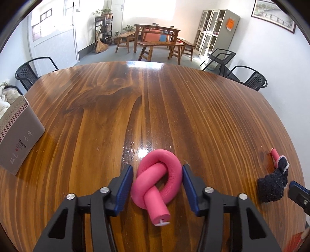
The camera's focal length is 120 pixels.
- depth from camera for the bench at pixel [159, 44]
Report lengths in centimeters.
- Roughly 162.7 centimeters.
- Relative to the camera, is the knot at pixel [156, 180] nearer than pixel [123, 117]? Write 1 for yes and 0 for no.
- 1
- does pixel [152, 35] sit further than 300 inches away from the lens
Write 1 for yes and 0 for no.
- 0
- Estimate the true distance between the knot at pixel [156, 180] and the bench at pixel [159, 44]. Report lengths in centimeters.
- Estimated: 224.4 centimeters.
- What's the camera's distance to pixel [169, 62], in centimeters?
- It's about 209.0 centimeters away.
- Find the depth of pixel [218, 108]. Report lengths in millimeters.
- About 217 millimeters from the camera.
